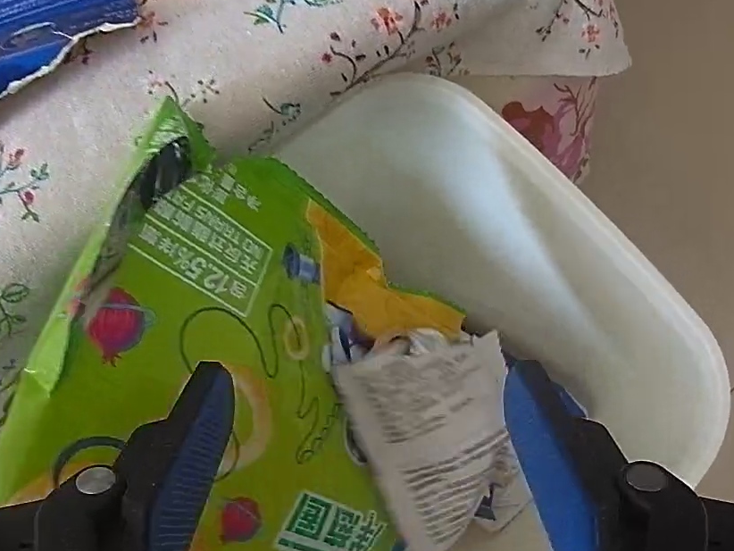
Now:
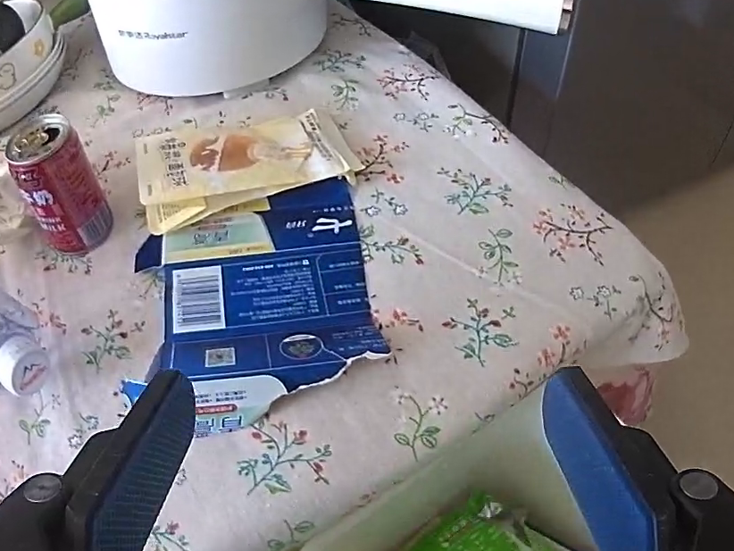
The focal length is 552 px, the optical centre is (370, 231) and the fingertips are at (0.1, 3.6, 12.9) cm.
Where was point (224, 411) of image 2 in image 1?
out of view
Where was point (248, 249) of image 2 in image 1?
out of view
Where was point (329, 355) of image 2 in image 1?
[56, 37]
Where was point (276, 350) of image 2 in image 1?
out of view
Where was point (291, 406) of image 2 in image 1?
[12, 119]
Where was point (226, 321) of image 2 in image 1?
out of view
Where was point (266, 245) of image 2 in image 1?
out of view
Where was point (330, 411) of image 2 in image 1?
[59, 117]
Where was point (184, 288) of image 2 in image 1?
out of view
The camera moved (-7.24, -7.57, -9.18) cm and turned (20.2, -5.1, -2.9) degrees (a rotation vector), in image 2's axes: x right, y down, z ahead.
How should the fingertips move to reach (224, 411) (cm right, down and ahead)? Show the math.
Same point in image 1: out of view, so can't triangulate
Estimated depth ≈ 26.0 cm
Right of the camera ≈ -7.3 cm
Down from the camera ≈ 9.0 cm
Offset = (right, down, depth) - fingertips = (-7.3, 9.0, 26.0) - (0.1, 3.6, 12.9) = (-7.4, 5.4, 13.1) cm
Would closing now pinch that exact spot? no
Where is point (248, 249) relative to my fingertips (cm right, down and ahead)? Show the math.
Same point in image 1: out of view, so can't triangulate
Estimated depth ≈ 33.4 cm
Right of the camera = (x - centre x) * depth / focal length = (248 - 370) * 33.4 / 552 = -7.4 cm
Down from the camera = (y - centre y) * depth / focal length = (249 - 231) * 33.4 / 552 = 1.1 cm
Offset = (right, down, depth) - fingertips = (-7.4, 1.1, 33.4) - (0.1, 3.6, 12.9) = (-7.5, -2.5, 20.5) cm
Would closing now pinch that exact spot? no
